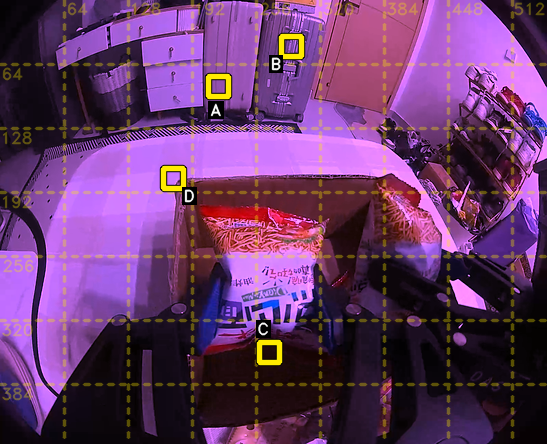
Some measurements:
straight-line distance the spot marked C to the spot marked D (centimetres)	27.5
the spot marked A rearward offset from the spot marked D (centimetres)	95.1
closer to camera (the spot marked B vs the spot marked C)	spot marked C
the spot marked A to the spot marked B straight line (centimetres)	58.2
